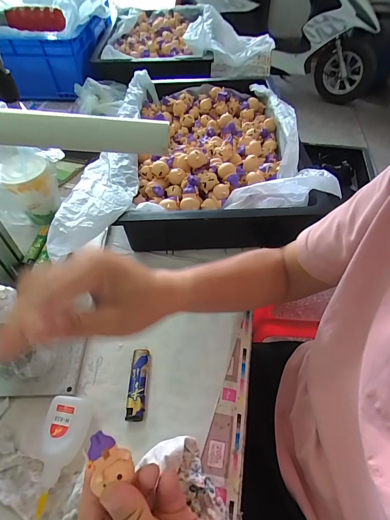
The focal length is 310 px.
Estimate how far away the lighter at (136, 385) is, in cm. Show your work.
Endpoints: (142, 349), (133, 422)
Physical size ~ 8.6 cm
Size in pixels = sqrt((142 - 133)**2 + (422 - 349)**2) = 74 px
Distance = focal length * physical size / size in pixels = 310 * 8.6 / 74 = 36.0 cm
